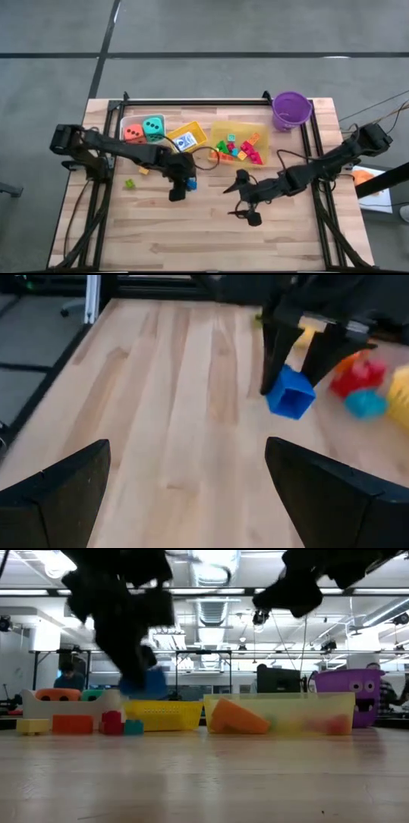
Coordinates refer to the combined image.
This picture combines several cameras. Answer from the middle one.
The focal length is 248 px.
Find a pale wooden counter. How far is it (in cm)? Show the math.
Pixel: (180, 395)
Edges: (26, 423), (389, 423)
Size in the image = 389 − 26 = 363 px
Physical size ≈ 45.8 cm
Depth = focal length × physical size / size in the image = 248 × 45.8 / 363 = 31.3 cm
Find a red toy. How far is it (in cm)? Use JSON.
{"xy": [358, 377], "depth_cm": 30.9}
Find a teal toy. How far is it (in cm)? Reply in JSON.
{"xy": [367, 405], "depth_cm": 29.6}
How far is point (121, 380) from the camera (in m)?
0.37
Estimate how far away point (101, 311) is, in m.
0.51
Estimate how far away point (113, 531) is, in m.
0.23
